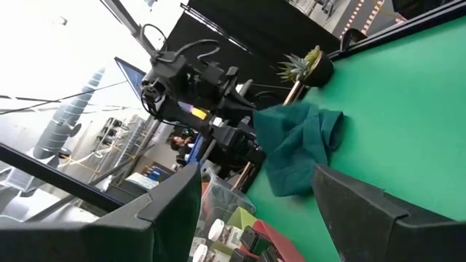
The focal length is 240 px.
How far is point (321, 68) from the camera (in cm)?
63.8
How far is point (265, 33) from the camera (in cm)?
240.4
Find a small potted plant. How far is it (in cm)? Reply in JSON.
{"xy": [309, 70], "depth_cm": 64.2}
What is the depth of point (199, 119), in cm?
77.1
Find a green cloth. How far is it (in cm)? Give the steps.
Location: (298, 135)
Edge pixels: (265, 153), (340, 142)
Apparent size = √((340 - 265)² + (153 - 142)²) = 76 px
Physical size ≈ 16.0 cm
Distance = focal length · physical size / apparent size = 240 · 16.0 / 76 = 50.5 cm
